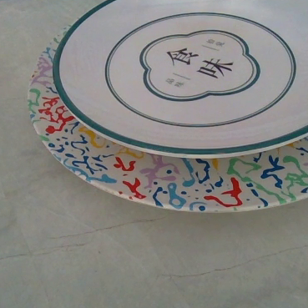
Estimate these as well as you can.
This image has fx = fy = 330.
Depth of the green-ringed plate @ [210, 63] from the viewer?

236 mm.

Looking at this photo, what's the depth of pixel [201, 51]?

246 mm.

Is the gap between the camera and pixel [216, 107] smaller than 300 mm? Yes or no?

Yes.

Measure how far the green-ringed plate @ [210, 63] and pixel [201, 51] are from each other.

16 mm.

